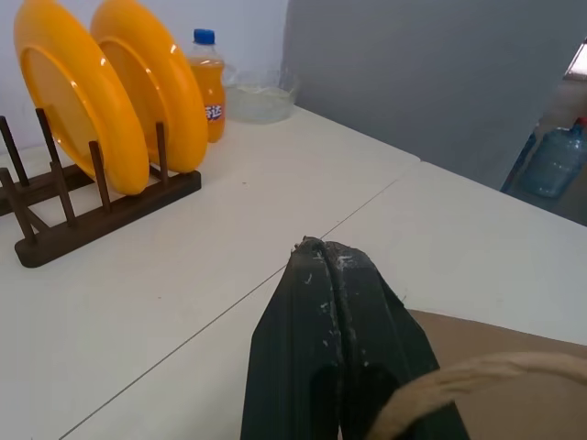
[request] Which one is more distant from the lens: point column 201, row 191 or point column 425, row 266?
[reply] Between point column 201, row 191 and point column 425, row 266, the greater distance from the camera belongs to point column 201, row 191.
[request] From the camera's point of view, is point column 84, row 293 more than 5.3 inches away? Answer yes or no.
[reply] Yes
[request] At what distance from the camera does point column 415, row 180 appear?
[reply] Seen from the camera, point column 415, row 180 lies at a depth of 21.2 inches.
[request] distance point column 425, row 266 and point column 201, row 191
[reply] The Euclidean distance from point column 425, row 266 to point column 201, row 191 measures 11.1 inches.
